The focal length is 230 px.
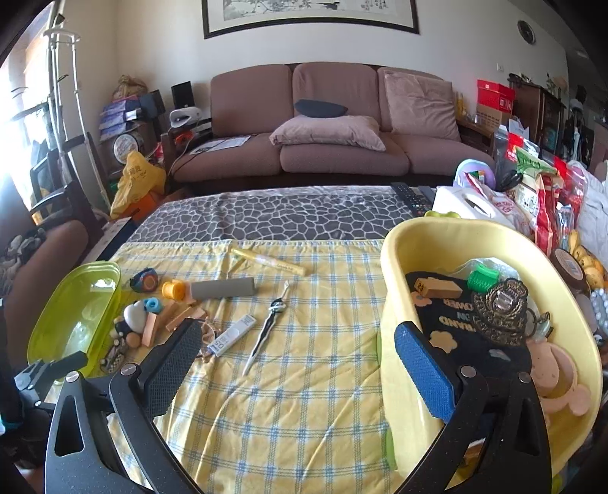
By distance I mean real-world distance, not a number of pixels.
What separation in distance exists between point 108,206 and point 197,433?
1409 mm

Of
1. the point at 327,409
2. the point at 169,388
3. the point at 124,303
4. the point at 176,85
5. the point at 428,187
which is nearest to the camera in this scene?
the point at 169,388

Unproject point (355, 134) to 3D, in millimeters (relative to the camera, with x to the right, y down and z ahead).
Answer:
(252, -516, 911)

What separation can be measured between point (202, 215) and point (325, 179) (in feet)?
2.222

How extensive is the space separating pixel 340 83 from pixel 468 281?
1.618m

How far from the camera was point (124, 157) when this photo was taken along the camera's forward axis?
1.276 metres

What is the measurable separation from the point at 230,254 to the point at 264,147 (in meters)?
0.826

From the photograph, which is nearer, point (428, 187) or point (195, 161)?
point (428, 187)

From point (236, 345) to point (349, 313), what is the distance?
15.9 cm

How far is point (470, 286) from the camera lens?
0.601 feet

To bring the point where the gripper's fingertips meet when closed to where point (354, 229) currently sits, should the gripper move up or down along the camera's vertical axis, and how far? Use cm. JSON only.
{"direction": "up", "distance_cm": 8.4}

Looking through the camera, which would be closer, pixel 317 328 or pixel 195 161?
pixel 317 328

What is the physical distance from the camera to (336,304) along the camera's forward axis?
329 millimetres

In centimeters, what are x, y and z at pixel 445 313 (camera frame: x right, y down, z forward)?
(11.5, 4.8, 15.3)

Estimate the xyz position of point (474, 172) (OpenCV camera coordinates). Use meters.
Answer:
(0.464, -0.211, 0.460)

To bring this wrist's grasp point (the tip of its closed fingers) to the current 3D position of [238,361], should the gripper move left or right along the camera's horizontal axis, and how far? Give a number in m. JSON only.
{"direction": "left", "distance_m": 0.076}

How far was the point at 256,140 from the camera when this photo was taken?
46.34 inches

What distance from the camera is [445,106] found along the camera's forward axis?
116.1 centimetres

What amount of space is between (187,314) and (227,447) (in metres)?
0.198

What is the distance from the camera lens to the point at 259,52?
1257 mm

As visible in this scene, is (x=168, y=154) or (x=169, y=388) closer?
(x=169, y=388)

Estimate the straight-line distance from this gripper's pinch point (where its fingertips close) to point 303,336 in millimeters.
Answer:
177

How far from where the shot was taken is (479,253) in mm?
215

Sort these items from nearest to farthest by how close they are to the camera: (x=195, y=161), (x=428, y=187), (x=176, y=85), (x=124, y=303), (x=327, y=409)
(x=327, y=409) < (x=124, y=303) < (x=428, y=187) < (x=195, y=161) < (x=176, y=85)

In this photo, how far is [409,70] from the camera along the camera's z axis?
46.55 inches

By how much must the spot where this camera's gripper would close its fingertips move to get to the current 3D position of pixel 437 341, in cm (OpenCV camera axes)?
(8.9, 2.1, -0.6)

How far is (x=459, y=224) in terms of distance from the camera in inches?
8.18
